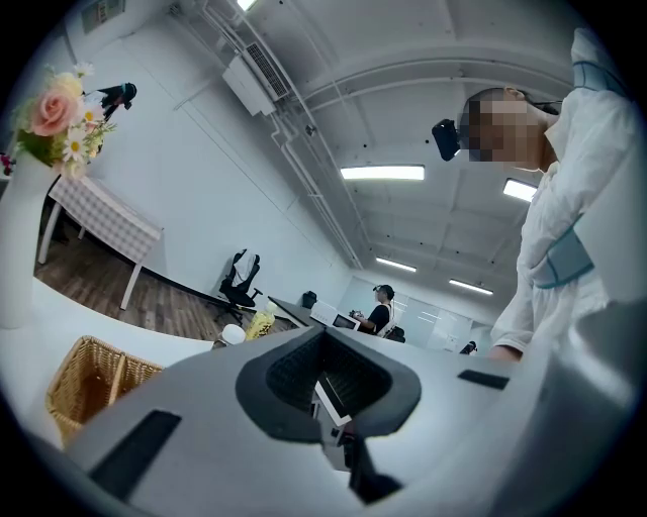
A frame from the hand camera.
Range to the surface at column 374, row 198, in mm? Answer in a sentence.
The surface at column 374, row 198 has a depth from the camera of 3386 mm.
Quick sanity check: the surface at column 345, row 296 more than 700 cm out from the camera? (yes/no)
No
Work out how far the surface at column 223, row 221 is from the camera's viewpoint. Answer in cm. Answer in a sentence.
Relative to the camera, the surface at column 223, row 221 sits at a depth of 209.6 cm.
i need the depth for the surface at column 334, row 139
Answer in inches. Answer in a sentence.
From the lens, the surface at column 334, row 139 is about 95.3 in away.
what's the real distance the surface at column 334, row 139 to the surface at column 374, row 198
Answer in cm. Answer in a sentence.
The distance from the surface at column 334, row 139 to the surface at column 374, row 198 is 160.7 cm.
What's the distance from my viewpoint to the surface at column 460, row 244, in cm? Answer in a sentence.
The z-distance from the camera to the surface at column 460, row 244 is 306.8 cm.
